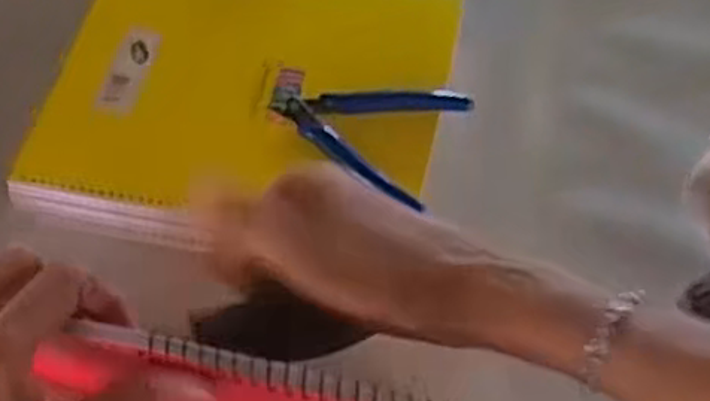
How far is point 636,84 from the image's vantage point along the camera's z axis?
63.4cm

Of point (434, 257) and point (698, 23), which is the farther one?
point (698, 23)

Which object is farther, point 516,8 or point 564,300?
point 516,8

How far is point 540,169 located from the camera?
1.939 feet

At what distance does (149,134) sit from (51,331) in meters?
0.27

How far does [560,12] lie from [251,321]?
1.132 ft

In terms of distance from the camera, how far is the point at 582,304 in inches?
13.65

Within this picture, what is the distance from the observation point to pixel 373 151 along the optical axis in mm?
590

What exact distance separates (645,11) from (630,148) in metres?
0.12

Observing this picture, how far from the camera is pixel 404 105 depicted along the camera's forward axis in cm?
60.7

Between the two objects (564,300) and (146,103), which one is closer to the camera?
(564,300)

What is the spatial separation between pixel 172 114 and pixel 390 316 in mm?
301

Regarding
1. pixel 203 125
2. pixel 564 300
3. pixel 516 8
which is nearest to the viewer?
pixel 564 300

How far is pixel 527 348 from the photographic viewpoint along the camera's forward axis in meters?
0.35

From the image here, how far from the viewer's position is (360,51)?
63.7 cm

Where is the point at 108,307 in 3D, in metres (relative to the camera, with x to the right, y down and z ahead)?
(-0.093, 0.041, 0.371)

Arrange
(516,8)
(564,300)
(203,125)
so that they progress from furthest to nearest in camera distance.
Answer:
(516,8)
(203,125)
(564,300)

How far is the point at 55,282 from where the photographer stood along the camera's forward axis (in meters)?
0.35

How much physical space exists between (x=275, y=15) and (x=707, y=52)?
283 millimetres

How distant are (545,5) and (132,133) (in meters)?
0.29

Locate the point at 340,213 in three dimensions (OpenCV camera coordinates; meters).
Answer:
(-0.005, 0.005, 0.359)

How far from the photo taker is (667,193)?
0.58 m

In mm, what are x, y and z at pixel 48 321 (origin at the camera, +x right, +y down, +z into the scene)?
(-107, 42, 343)
